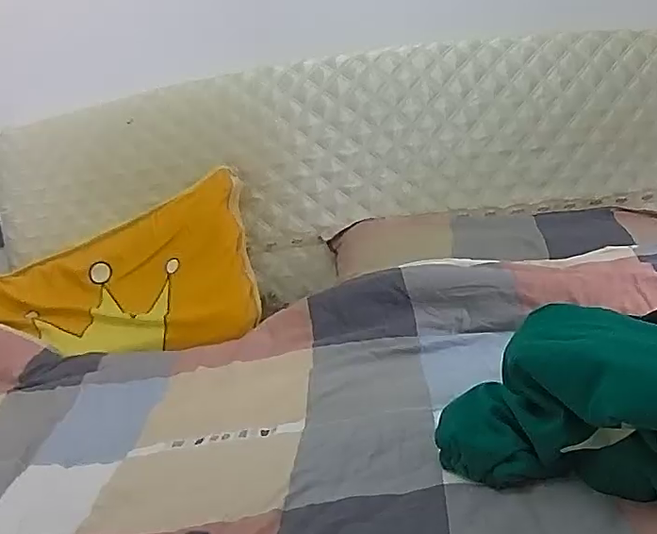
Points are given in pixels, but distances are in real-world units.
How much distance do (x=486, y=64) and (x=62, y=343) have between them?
3.309ft

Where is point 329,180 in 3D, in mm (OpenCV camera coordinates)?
(0, -178, 1398)

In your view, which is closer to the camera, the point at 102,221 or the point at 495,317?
the point at 495,317

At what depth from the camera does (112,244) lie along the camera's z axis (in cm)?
135.8

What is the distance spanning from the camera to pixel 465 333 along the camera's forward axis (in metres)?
1.017

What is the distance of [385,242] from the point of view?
129.4 centimetres

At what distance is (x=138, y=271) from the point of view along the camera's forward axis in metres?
1.319

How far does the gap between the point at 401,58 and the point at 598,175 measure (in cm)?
47.3

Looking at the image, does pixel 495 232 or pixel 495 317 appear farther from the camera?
pixel 495 232

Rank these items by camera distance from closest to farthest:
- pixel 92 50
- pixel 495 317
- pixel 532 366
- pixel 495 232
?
1. pixel 532 366
2. pixel 495 317
3. pixel 495 232
4. pixel 92 50

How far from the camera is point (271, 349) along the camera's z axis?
3.542ft

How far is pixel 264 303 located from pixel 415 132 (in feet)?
1.545

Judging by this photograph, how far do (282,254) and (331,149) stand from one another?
0.238 meters

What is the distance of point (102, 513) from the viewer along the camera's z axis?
2.239ft

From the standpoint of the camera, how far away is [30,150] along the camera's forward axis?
1.491m

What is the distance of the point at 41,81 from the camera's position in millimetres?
1530

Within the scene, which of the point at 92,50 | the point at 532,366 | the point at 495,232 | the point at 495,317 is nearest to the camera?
the point at 532,366

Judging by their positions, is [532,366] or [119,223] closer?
[532,366]

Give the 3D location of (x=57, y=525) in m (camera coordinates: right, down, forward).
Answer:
(-0.309, 0.270, 0.673)

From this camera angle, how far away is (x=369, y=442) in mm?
738

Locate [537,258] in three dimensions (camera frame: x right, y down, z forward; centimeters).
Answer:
(37.2, -1.9, 117.5)

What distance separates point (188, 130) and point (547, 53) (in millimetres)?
763

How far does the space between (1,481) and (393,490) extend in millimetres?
544
